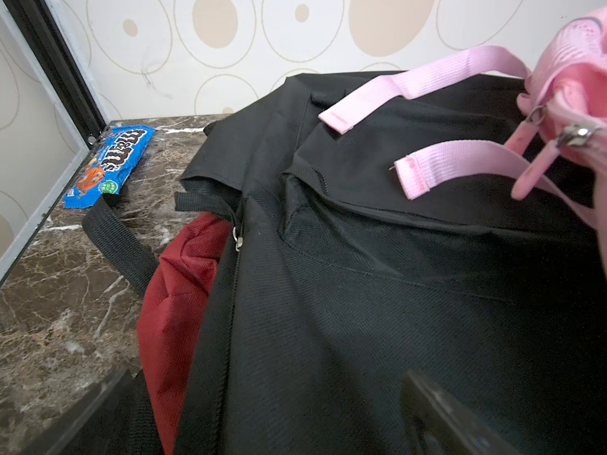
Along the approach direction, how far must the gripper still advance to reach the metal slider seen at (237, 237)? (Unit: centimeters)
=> 7.1 cm
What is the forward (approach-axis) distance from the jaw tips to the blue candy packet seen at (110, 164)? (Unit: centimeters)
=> 22.9 cm
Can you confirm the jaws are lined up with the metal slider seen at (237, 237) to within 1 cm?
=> no
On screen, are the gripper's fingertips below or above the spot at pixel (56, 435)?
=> above
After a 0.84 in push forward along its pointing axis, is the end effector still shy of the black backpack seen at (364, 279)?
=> yes
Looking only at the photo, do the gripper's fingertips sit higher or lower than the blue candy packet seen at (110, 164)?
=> lower
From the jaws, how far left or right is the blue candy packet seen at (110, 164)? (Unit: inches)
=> left: 6.5 in
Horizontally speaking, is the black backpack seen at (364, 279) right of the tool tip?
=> yes
